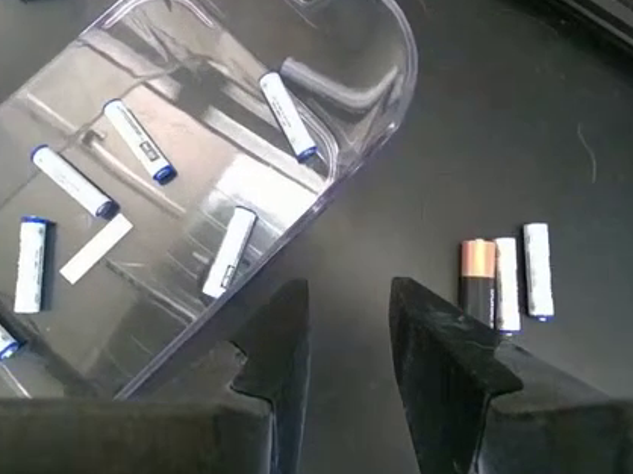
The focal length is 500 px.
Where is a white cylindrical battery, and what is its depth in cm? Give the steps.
Location: (59, 170)
Edges: (35, 149), (111, 215)
Span in pixels = √((111 - 35)² + (215 - 149)²) = 101 px
Real span ≈ 4.8 cm
Depth = focal length · real span / span in pixels = 500 · 4.8 / 101 = 23.8 cm
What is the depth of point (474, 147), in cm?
23.5
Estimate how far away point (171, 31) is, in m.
0.25
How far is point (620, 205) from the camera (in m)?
0.23
